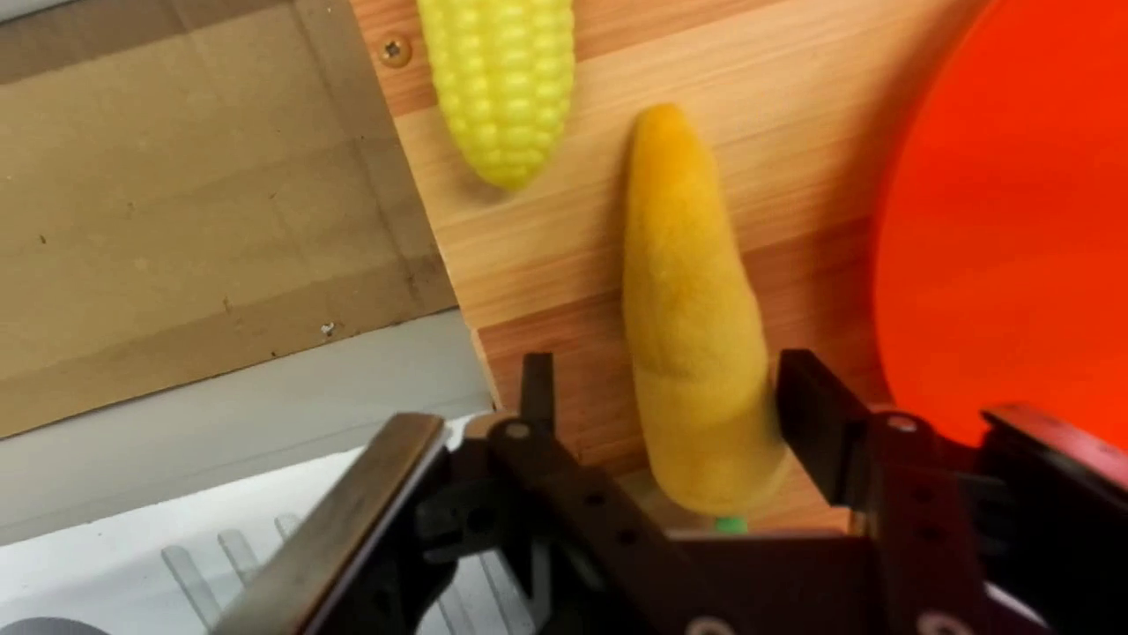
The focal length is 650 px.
Operator: Guess how far the carrot plush toy at (x=692, y=310) is from the lens. Round it. Say it as you would aloud.
Robot: Six inches.
Operator: how wide is the carrot plush toy at (x=692, y=310), more than 2 inches? Yes or no?
Robot: No.
Operator: Please tell me how long the carrot plush toy at (x=692, y=310) is. Round it. Say it as you would aloud.
Robot: Four inches.
